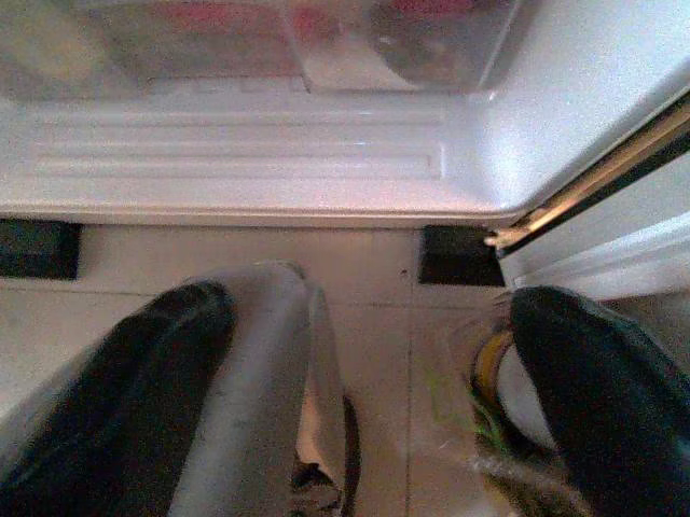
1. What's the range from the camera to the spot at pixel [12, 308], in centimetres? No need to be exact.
around 56 cm
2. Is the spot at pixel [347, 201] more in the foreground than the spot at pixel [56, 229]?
yes
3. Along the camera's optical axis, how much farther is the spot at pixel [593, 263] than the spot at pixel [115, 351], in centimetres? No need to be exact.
around 21 cm
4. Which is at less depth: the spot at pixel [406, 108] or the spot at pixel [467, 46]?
the spot at pixel [467, 46]
